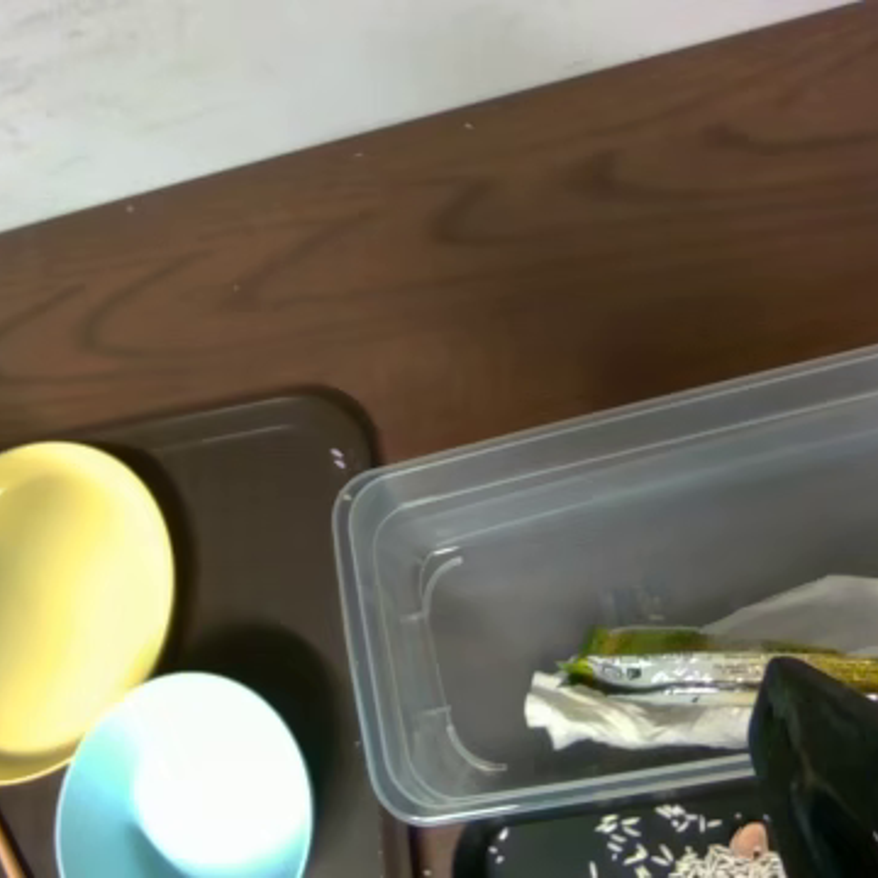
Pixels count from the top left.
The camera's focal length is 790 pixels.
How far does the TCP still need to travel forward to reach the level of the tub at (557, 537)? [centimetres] around 25.9 centimetres
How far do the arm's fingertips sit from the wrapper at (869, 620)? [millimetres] around 313 millimetres
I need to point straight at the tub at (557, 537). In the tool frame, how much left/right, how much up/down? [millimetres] 98 millimetres right, then 134 millimetres down
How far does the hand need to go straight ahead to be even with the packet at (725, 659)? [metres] around 0.177 metres
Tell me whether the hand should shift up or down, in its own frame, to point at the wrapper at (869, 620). down
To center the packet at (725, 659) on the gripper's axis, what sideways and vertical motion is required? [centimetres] 14.7 centimetres right, then 14.0 centimetres down
